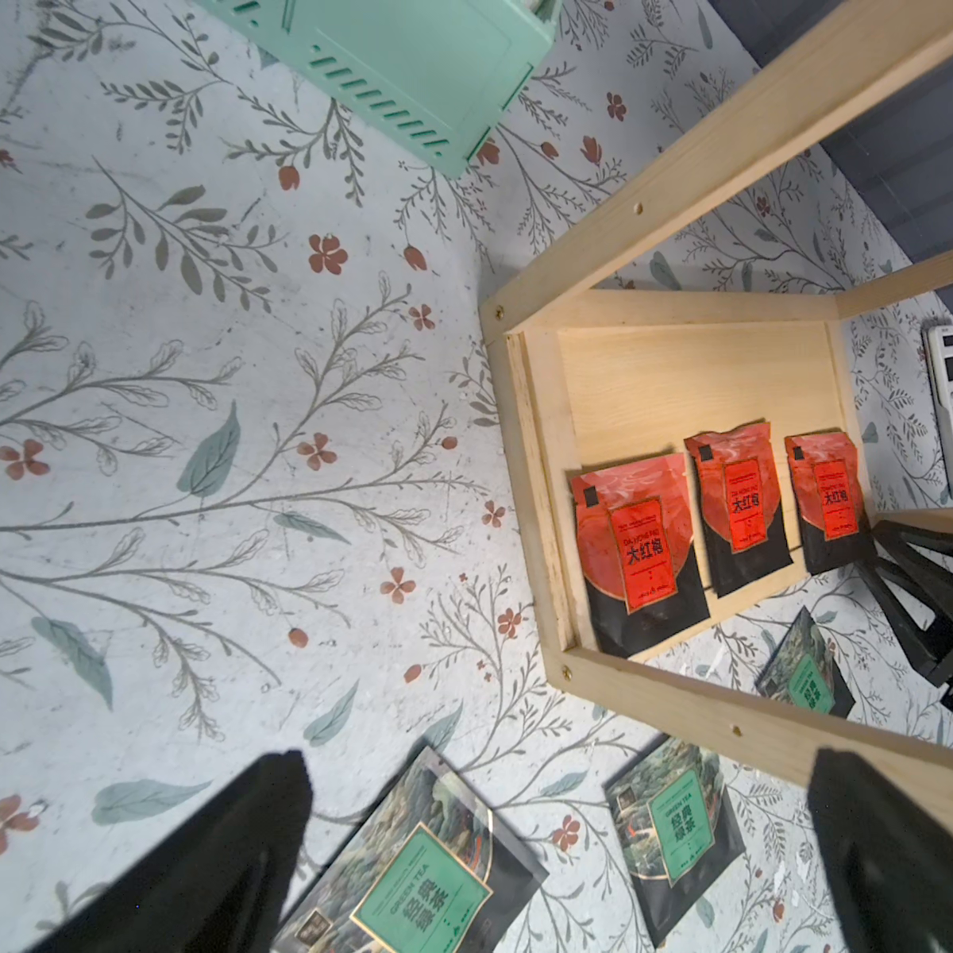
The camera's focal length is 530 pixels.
<question>For alignment with the red bag located at (630,501), what lateral step should the arm take (inches)?</question>
<answer>Right by 1.6 inches</answer>
<question>Approach-axis distance from fingertips to the red bag located at (630,501), please. Give it in inches.</question>
<answer>7.0 inches</answer>
